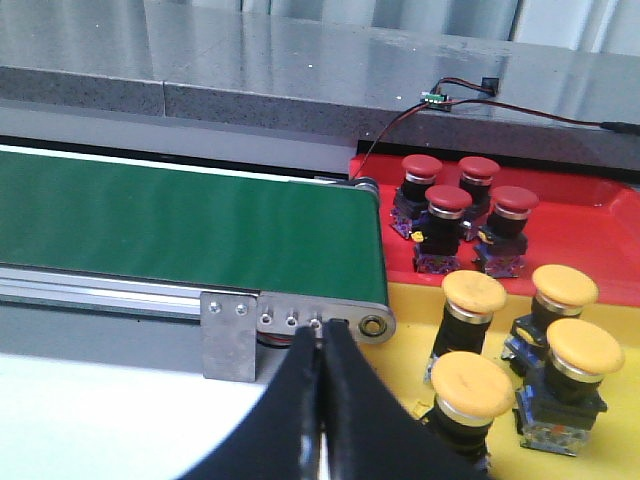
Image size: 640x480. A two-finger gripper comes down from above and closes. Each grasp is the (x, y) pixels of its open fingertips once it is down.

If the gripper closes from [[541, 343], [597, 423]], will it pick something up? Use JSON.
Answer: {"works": true}

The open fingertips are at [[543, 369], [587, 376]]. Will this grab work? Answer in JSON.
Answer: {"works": false, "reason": "too_narrow"}

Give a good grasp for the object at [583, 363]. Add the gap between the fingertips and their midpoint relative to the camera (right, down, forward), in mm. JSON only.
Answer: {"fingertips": [[518, 374], [617, 384]], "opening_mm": 57, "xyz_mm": [143, 86, 283]}

